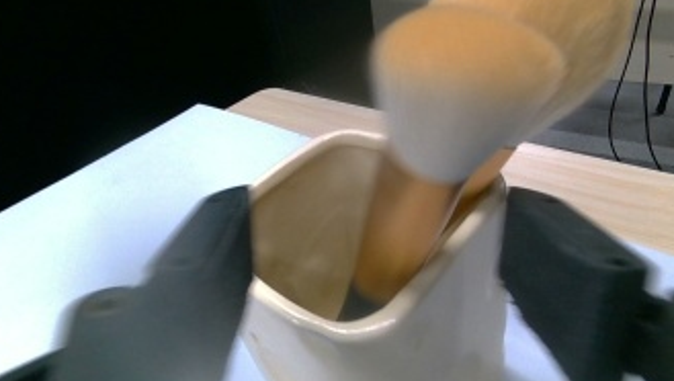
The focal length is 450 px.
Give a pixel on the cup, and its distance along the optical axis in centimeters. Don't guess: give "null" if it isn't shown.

(386, 355), 11 cm

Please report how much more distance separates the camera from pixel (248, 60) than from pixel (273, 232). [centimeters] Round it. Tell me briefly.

Just about 91 cm.

